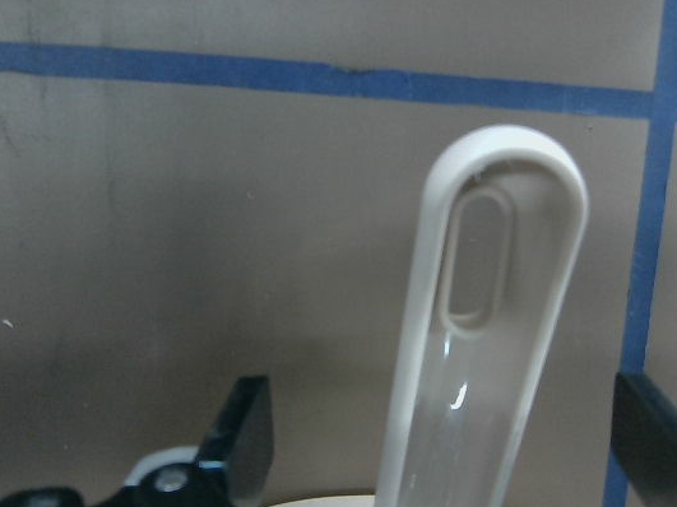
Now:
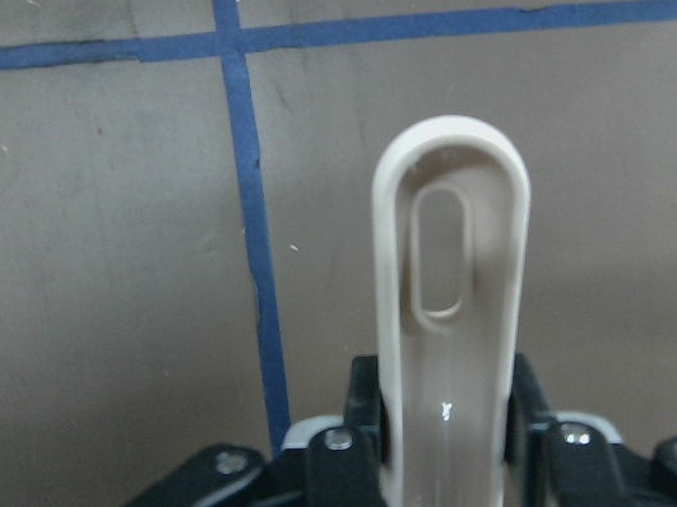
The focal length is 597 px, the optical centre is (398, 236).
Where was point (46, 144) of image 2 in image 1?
out of view
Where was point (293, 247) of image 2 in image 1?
[7, 322]
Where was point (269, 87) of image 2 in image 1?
out of view
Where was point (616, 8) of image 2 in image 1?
[459, 85]
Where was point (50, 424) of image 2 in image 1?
out of view
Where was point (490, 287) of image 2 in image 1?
moved
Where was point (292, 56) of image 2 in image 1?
[27, 84]
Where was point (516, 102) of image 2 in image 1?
[317, 184]
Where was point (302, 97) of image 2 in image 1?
[36, 138]
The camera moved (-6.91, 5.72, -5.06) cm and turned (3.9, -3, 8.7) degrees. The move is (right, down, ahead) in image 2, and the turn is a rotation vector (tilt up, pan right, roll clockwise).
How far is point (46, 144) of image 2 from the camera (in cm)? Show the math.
Match in image 1: out of view, so can't triangulate
Estimated depth ≈ 24.4 cm
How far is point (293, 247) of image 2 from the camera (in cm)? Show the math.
Match in image 1: (7, 322)
Lens distortion: small
With the camera's turn undone = (7, 322) rotated by (-3.9, 3, -8.7) degrees = (65, 416)
Parallax in x = 65 − 293 = -228 px
Pixels from centre = 65 − 398 = -333 px
Depth = (focal length × move right − pixels from centre × move ahead) / parallax = (597 × (-6.91) − (-333) × (-5.06)) / (-228) = (-4125.27 − 1684.98) / (-228) = -5810.25 / (-228) = 25.5 cm
